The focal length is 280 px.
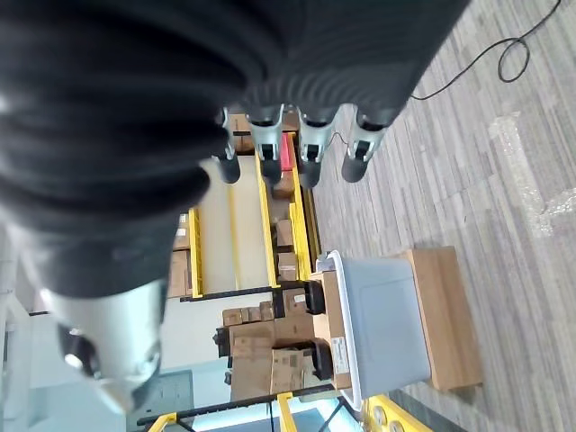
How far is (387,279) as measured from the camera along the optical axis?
108.2 cm

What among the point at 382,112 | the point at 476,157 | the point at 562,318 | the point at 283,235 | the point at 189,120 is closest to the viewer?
the point at 189,120

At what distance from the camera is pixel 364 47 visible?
7.2 cm

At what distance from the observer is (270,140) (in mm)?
144

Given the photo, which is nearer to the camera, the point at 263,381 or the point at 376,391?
the point at 376,391

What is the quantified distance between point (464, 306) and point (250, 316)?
2263mm

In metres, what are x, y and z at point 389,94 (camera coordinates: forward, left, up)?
(0.096, -0.038, 0.045)

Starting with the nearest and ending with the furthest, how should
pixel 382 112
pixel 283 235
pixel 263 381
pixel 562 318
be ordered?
pixel 382 112 → pixel 562 318 → pixel 263 381 → pixel 283 235

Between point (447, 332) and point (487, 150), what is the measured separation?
0.647m

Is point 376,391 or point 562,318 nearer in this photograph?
point 562,318

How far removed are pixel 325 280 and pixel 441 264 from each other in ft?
1.480

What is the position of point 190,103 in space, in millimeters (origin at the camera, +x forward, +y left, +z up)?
(62, 18, 27)

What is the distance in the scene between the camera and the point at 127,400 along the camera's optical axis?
0.388 feet

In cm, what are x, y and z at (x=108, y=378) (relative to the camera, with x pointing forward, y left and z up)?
(10.5, 6.1, -5.5)

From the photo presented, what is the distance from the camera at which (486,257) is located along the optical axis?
98.8 centimetres

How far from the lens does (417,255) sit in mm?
1103

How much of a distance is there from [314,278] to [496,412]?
783mm

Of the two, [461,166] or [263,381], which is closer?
[461,166]

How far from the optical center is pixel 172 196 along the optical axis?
0.072 metres

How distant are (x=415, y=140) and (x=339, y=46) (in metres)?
1.408

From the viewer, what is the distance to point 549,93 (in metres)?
0.732

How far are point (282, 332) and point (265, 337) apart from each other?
0.173 metres

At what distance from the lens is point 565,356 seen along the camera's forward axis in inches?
29.78
